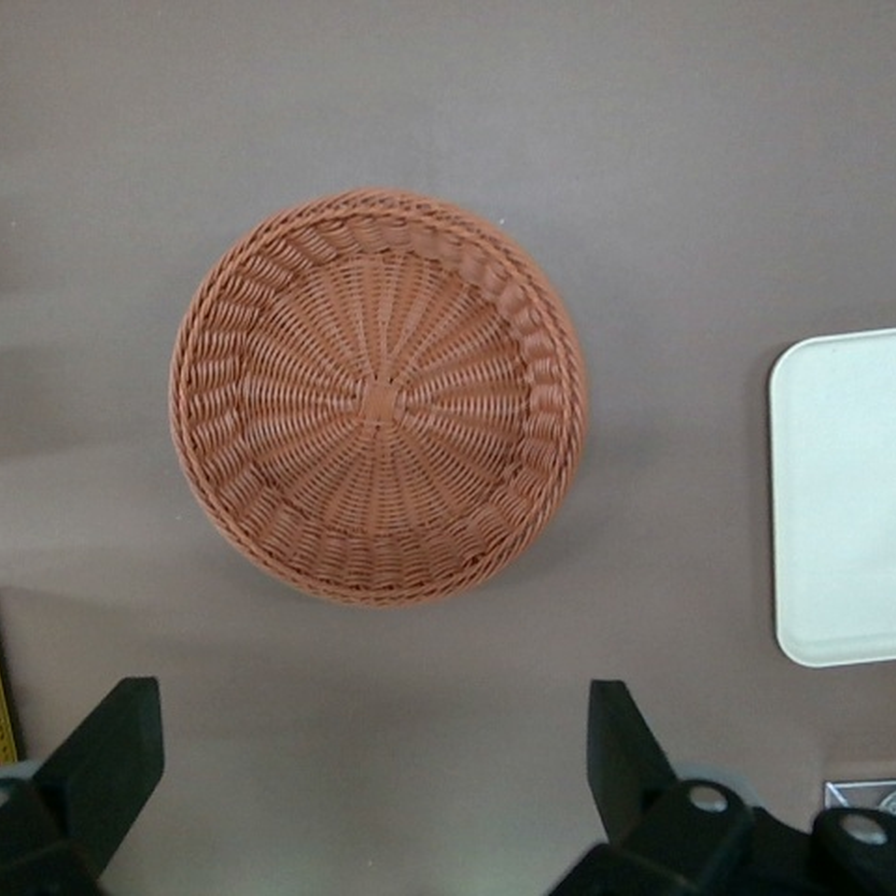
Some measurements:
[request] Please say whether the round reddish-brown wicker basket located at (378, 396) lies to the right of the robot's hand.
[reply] No
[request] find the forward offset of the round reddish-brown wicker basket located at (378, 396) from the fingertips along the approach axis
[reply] Approximately 0.391 metres
